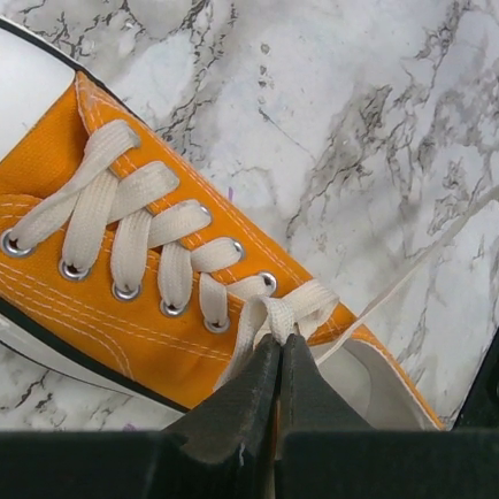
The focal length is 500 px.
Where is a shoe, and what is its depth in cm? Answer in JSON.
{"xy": [64, 236], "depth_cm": 15.0}
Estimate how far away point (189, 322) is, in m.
0.175
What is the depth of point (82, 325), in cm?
15.9
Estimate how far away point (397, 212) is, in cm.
32.3
